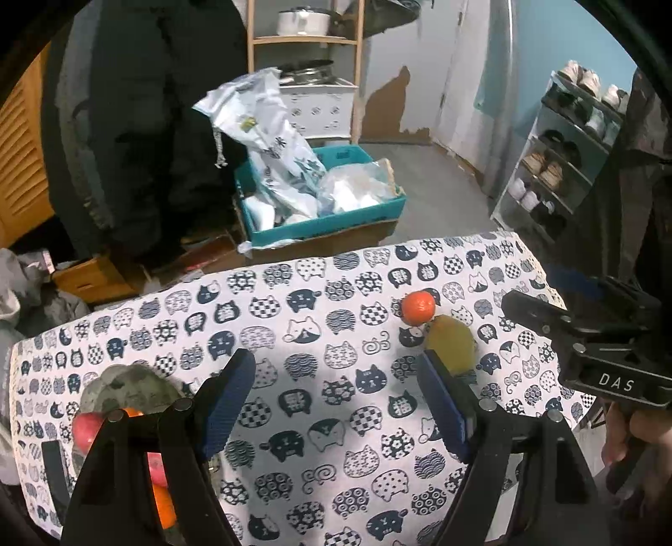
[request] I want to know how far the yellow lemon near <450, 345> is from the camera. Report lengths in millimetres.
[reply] roughly 290 millimetres
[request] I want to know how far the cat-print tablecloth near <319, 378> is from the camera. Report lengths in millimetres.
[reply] roughly 293 millimetres
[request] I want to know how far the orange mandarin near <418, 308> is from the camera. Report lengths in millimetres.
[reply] roughly 327 millimetres
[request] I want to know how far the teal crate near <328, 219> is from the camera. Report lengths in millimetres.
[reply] roughly 487 millimetres
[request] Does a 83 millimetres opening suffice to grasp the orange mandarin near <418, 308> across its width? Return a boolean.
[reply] true
